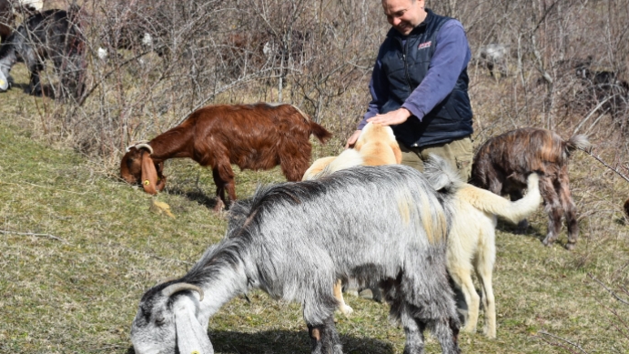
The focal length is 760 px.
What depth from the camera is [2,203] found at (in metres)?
7.30

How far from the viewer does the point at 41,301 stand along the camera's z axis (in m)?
5.40

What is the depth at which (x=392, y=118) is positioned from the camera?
17.7 feet

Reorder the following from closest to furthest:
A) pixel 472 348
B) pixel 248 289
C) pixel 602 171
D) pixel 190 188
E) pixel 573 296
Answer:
pixel 248 289 < pixel 472 348 < pixel 573 296 < pixel 190 188 < pixel 602 171

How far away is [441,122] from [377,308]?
1.89 meters

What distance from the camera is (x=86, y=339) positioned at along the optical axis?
4.87 m

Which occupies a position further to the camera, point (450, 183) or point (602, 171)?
point (602, 171)

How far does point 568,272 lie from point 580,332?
2.29m

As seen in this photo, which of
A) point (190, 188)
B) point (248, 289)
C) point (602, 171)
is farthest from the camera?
point (602, 171)

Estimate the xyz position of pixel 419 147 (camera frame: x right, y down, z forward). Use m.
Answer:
(0.82, -0.23, 5.97)

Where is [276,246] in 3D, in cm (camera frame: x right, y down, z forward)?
(-22, 40, 437)

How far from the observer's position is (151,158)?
920 centimetres

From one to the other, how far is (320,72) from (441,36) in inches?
266

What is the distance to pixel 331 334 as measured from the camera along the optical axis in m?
4.60

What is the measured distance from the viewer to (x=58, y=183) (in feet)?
27.9

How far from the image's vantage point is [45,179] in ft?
27.8

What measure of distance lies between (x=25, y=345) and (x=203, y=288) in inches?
48.2

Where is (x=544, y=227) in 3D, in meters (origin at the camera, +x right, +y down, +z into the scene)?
(3.33, 0.72, 11.12)

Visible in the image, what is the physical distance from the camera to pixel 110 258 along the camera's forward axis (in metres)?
6.56

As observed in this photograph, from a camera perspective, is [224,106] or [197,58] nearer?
[224,106]

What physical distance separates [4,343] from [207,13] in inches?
251

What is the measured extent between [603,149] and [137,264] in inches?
354

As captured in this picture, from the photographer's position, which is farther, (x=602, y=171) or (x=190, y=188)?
(x=602, y=171)
